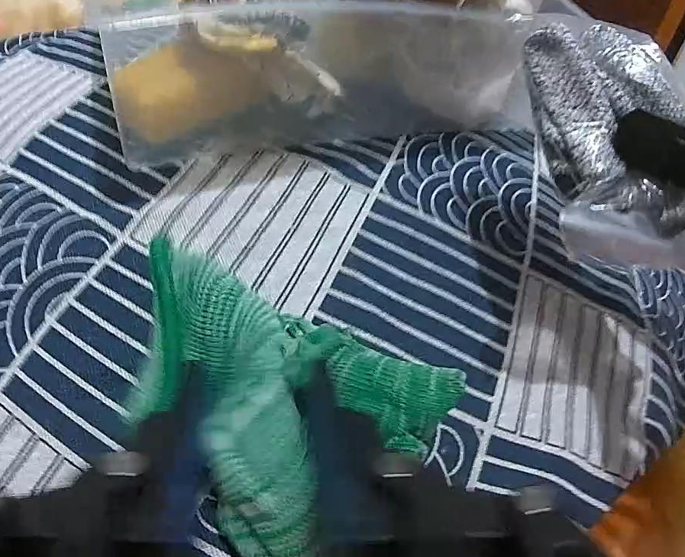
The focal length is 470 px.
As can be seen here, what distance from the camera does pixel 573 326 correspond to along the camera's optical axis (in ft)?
0.603

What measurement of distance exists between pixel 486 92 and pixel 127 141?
175 mm

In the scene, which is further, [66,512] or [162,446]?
[162,446]

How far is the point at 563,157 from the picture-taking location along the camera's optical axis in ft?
0.434

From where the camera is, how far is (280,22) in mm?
145

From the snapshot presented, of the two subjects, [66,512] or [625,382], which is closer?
[66,512]

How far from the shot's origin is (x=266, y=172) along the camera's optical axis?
192mm

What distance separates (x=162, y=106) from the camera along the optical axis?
6.24 inches

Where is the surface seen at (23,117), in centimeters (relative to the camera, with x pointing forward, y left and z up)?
(17.9, 15.2, 7.9)

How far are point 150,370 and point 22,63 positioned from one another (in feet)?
0.684

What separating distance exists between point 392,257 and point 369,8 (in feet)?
0.310

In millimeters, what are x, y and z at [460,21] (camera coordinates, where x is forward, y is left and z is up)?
(171, -53, 105)

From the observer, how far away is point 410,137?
0.227 metres

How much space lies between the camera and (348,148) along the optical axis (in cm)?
21.1

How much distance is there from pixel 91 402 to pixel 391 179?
0.496 ft

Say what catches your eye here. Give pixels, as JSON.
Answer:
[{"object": "green sock", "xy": [253, 375]}]

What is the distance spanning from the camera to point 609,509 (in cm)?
14.0

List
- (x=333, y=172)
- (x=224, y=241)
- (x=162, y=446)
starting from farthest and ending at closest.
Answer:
(x=333, y=172) > (x=224, y=241) > (x=162, y=446)
